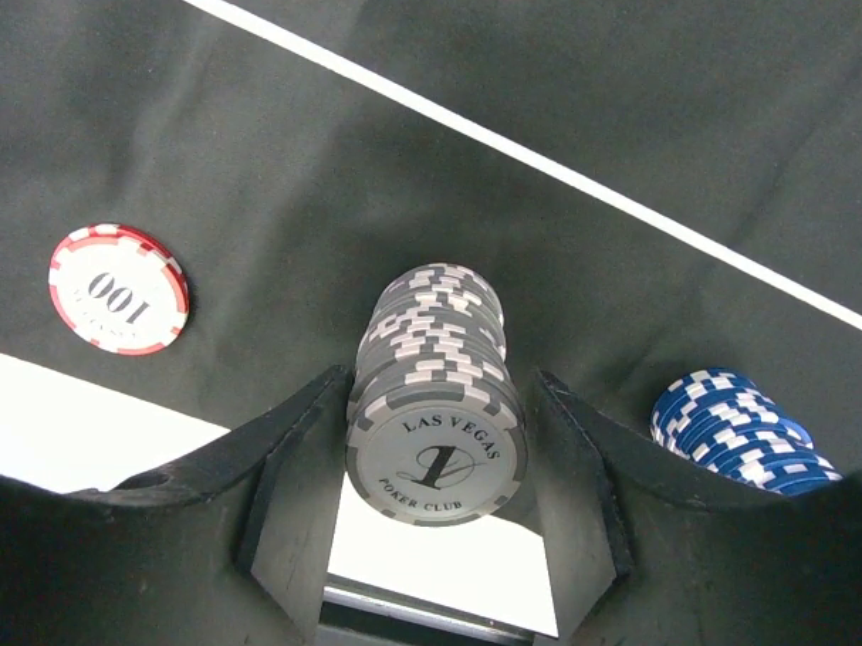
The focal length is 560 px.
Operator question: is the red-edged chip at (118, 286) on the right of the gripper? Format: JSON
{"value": false}
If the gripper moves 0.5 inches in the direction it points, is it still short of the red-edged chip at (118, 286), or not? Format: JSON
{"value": true}
